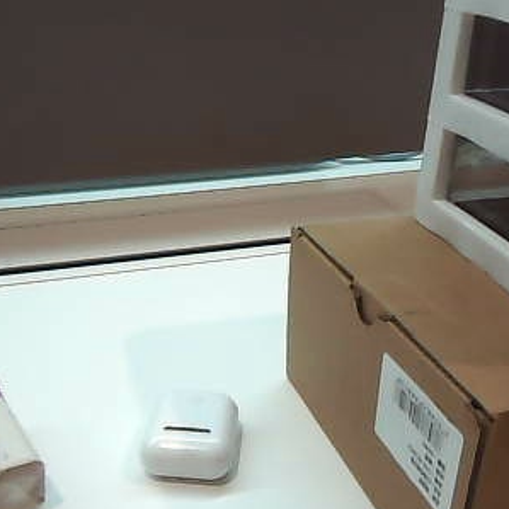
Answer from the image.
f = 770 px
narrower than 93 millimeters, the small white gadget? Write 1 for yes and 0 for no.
1
